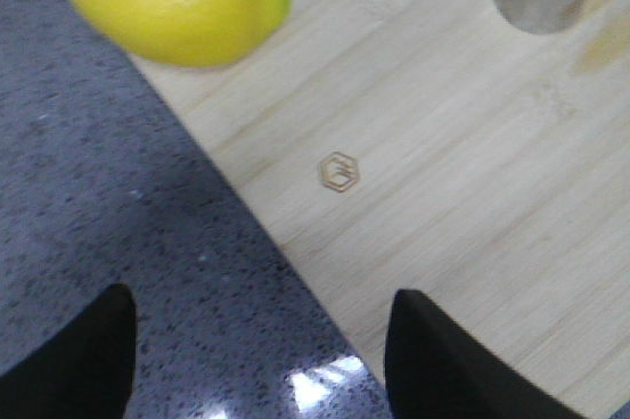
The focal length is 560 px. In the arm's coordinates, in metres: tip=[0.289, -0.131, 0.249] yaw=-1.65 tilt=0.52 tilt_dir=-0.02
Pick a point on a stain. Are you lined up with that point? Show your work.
Stain: at (608, 47)
Where the gripper would land: (266, 292)
Gap right in the picture ~ 0.148 m
Gap up in the picture ~ 0.110 m
Picture right, in the arm's axes = (cos(yaw), sin(yaw)) = (cos(-1.65), sin(-1.65)) = (-0.079, -0.997)
Picture up, in the arm's axes = (-sin(yaw), cos(yaw)) = (0.997, -0.079)
Move = gap right * picture right + gap up * picture up = 0.148 * (-0.079, -0.997) + 0.110 * (0.997, -0.079) = (0.098, -0.156) m
New position = tip + move = (0.289, -0.131) + (0.098, -0.156) = (0.387, -0.287) m
Length of the move = sqrt(0.098**2 + (-0.156)**2) = 0.184 m
Lined up (within 0.02 m)? 0.184 >= 0.02, so no
